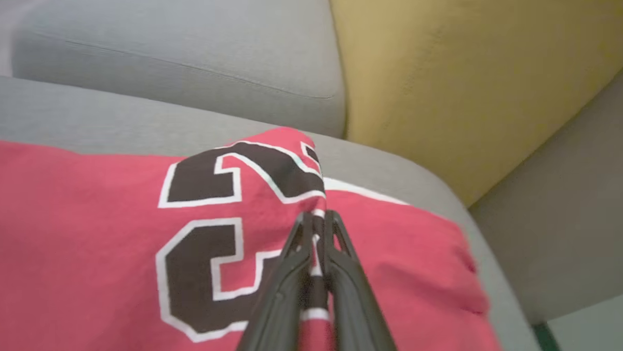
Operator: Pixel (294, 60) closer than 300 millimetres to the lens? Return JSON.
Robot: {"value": false}
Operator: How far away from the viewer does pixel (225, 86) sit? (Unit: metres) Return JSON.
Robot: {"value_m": 0.41}
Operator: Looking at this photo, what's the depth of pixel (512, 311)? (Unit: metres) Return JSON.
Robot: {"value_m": 0.21}
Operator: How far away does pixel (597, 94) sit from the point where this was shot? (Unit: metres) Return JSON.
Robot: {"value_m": 0.35}
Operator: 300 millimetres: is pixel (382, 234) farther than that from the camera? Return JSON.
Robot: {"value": false}
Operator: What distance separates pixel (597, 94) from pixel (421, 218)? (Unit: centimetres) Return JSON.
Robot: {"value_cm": 39}
